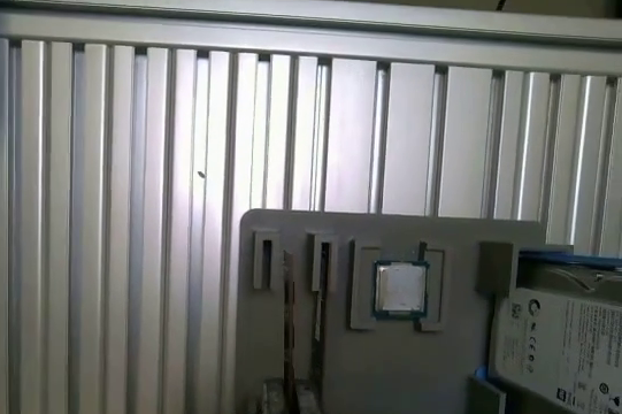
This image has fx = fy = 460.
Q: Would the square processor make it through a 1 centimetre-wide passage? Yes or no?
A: no
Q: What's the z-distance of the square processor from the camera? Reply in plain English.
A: About 29.0 centimetres from the camera.
